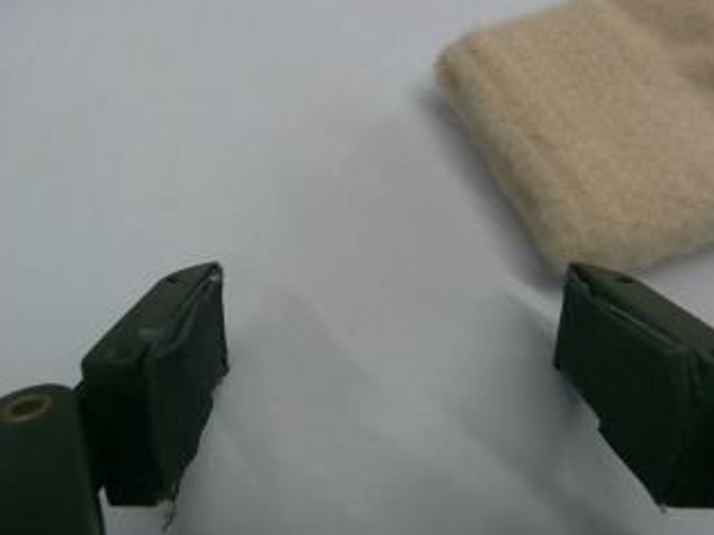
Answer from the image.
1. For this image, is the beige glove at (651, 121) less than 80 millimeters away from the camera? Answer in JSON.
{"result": false}
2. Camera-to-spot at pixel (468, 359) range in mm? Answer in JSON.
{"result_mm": 107}
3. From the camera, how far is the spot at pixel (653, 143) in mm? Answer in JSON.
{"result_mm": 115}
